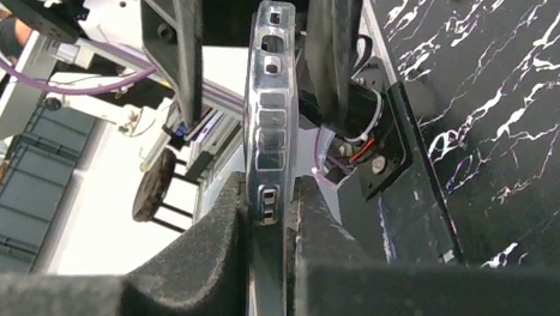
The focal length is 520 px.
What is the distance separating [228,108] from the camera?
903 mm

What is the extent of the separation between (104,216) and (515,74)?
8.460ft

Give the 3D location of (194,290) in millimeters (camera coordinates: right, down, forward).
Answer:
(-11, 17, 70)

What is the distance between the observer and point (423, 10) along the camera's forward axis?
592 millimetres

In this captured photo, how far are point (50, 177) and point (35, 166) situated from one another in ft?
0.312

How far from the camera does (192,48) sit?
16.8 cm

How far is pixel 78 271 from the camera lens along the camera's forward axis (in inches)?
101.74

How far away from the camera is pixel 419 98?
0.532 metres

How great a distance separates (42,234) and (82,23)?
7.671ft

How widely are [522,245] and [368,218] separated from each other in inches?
7.51

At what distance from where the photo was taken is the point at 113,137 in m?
2.907

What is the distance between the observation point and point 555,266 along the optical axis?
0.323 meters

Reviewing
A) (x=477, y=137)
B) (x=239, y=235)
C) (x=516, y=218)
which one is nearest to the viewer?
(x=239, y=235)

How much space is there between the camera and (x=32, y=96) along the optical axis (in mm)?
1108

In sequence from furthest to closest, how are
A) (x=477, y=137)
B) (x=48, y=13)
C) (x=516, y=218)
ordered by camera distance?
(x=48, y=13) → (x=477, y=137) → (x=516, y=218)

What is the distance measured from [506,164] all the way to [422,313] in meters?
0.395

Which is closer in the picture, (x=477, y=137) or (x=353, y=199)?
(x=477, y=137)

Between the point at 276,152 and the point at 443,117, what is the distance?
1.325 ft

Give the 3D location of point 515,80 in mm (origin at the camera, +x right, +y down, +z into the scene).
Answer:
(194, -64, 416)

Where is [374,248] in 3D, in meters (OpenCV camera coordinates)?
(0.091, 0.085, 0.498)

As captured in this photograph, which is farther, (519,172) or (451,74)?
(451,74)

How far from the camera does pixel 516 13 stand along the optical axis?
445mm

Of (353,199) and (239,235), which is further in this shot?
(353,199)
